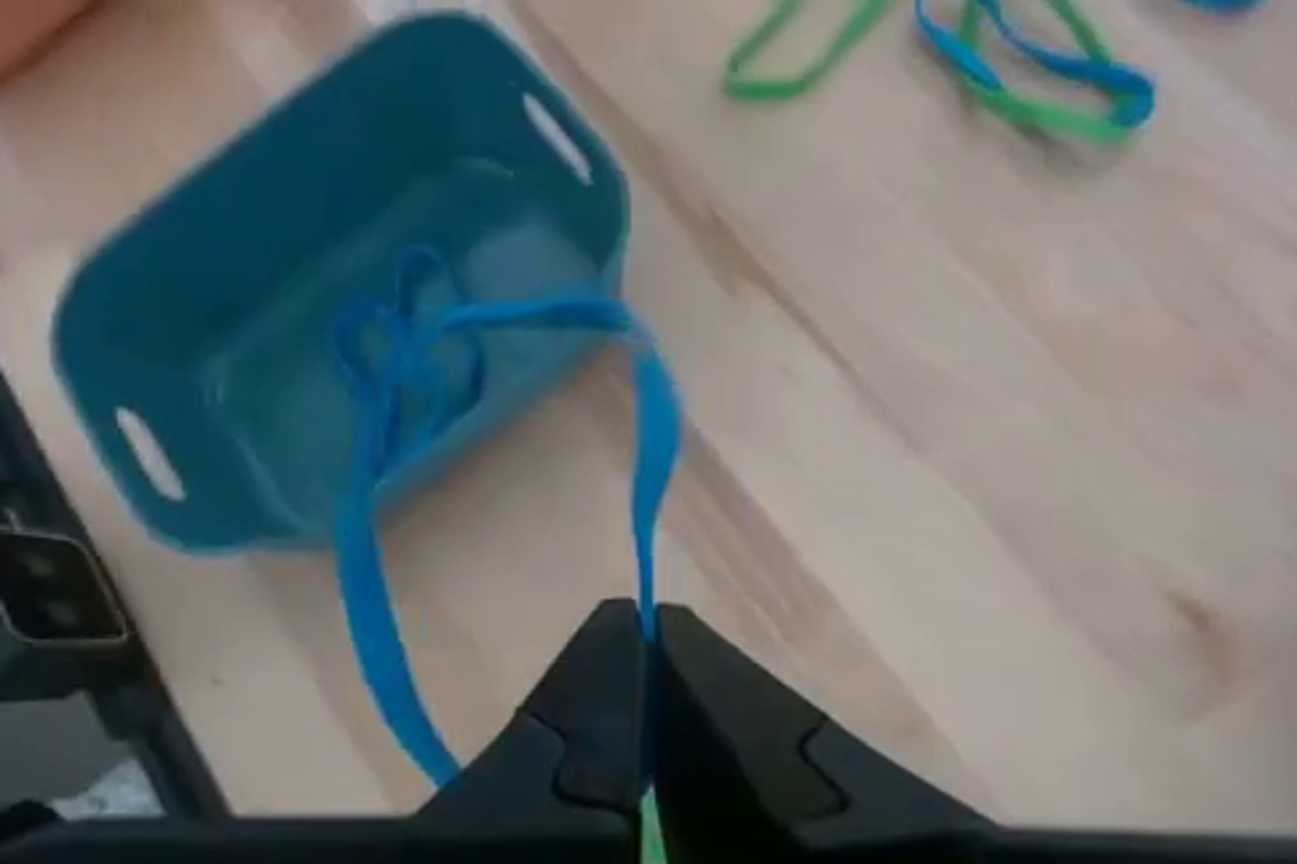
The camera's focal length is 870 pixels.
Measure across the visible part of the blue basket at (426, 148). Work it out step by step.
Actual span: about 15.7 cm
Opposite edges: (116, 478), (560, 92)
Span in the image = sqrt((560 - 116)^2 + (478 - 92)^2) = 588 px
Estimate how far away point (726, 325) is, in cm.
26.8
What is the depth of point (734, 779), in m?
0.068
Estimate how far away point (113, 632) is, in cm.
26.8
